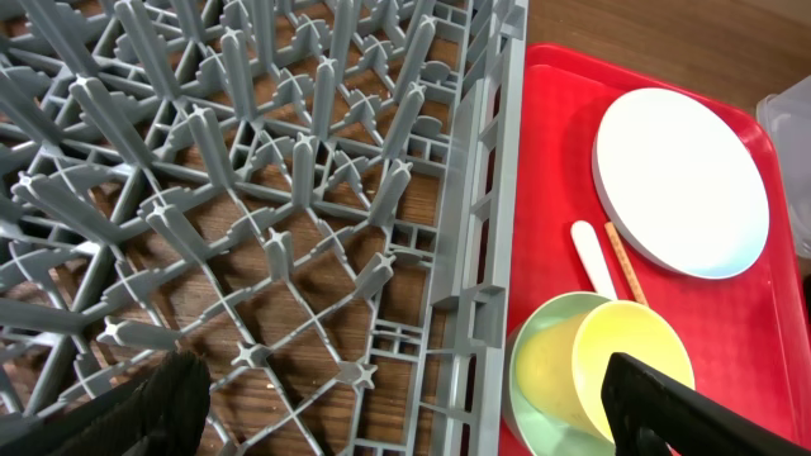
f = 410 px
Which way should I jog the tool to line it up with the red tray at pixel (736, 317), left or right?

right

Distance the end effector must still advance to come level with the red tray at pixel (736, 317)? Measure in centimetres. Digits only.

21.6

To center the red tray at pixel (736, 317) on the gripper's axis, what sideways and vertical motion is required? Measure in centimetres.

right: 28.9, down: 15.4

